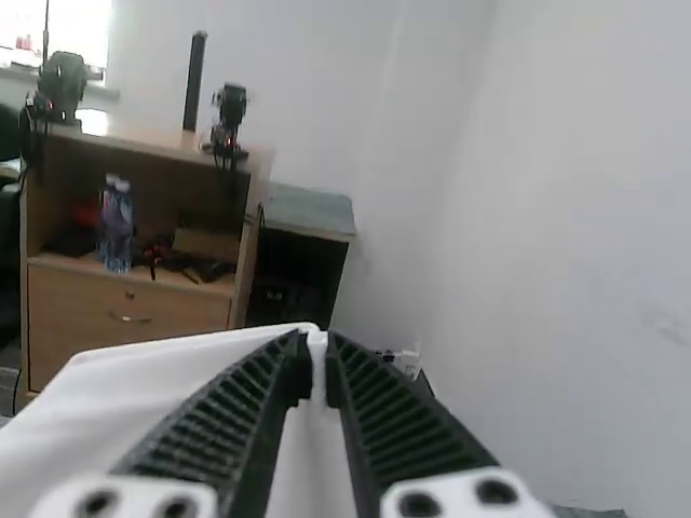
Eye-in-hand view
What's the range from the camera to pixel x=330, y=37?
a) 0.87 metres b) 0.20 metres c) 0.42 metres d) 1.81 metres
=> d
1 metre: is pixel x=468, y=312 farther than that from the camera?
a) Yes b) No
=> a
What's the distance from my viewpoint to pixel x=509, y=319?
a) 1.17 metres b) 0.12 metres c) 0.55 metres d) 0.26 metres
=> a
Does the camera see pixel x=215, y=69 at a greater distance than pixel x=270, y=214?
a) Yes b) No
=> a
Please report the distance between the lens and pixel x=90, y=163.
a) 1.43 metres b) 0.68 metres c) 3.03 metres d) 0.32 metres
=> a
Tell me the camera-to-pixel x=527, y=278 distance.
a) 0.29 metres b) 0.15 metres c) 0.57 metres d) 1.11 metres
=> d
